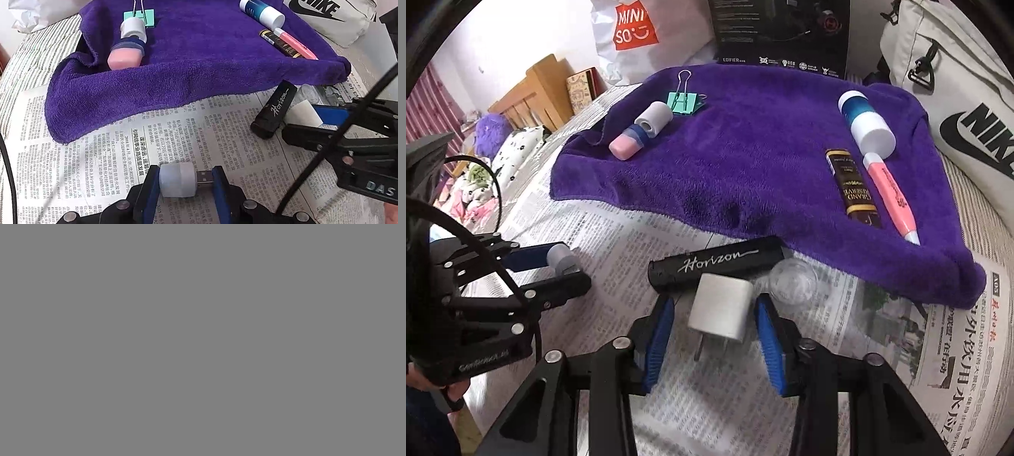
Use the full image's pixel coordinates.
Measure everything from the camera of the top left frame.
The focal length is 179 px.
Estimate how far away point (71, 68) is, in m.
0.124
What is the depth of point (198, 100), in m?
0.159
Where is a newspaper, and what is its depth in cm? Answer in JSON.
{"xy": [118, 156], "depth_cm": 13.0}
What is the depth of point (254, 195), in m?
0.120
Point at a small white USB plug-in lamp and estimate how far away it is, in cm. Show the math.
Location: (177, 181)
Edge pixels: (186, 161), (186, 197)
Span in pixels = 197 - 161 = 36 px
Actual span ≈ 2.3 cm
Depth = focal length · actual span / span in pixels = 179 · 2.3 / 36 = 11.4 cm
